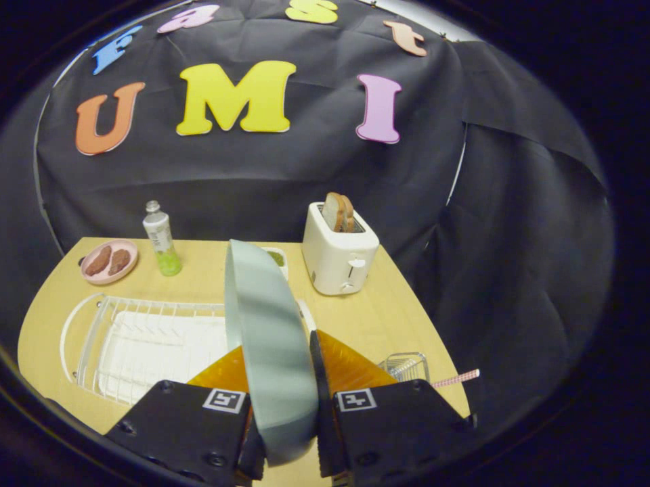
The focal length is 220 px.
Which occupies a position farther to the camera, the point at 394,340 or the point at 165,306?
the point at 394,340

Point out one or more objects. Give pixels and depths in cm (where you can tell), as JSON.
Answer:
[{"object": "wire basket", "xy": [407, 366]}, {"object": "pink dish", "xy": [109, 261], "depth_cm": 41.2}, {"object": "pink striped handle", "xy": [456, 379]}, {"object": "white dish rack", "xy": [153, 345], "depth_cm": 26.9}, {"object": "grey-green plate", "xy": [268, 352], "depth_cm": 7.9}, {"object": "bottle", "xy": [160, 238], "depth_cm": 39.7}]

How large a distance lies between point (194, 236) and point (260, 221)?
0.838 feet

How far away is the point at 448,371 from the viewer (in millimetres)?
348

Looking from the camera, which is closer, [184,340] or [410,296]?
[184,340]

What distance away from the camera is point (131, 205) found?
1.739ft

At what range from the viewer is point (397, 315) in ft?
1.633

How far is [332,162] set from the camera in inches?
27.06

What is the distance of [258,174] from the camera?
0.643 m

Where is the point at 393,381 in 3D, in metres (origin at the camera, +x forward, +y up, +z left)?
(0.075, -0.071, -0.034)

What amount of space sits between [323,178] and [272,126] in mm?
266

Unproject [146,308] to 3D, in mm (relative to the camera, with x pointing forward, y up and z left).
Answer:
(331, -163, 379)

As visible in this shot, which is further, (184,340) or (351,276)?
(351,276)

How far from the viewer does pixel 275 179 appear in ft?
2.193

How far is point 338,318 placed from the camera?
0.464 meters

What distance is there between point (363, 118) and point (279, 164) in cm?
34.4

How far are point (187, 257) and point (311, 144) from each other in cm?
55.3

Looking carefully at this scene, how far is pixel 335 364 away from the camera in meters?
0.095
